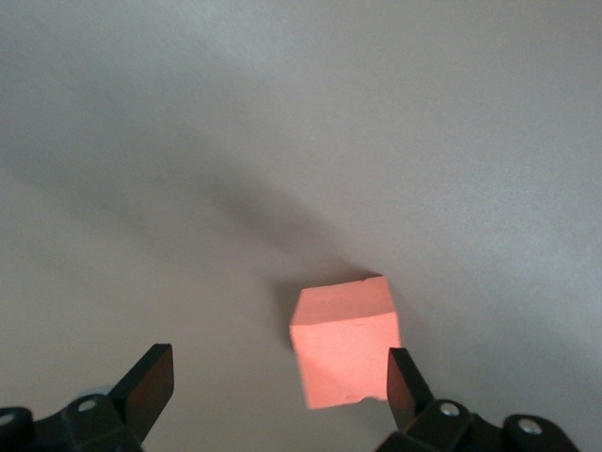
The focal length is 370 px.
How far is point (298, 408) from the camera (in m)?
0.295
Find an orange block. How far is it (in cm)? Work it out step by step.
Pixel: (343, 344)
Edges: (337, 285), (357, 402)
Apparent size = √((357 - 337)² + (402 - 285)²) = 119 px
Real size ≈ 7.7 cm
Depth = focal length × real size / apparent size = 370 × 7.7 / 119 = 23.9 cm
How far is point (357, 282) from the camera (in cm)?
26.4
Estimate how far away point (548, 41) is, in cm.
22.3
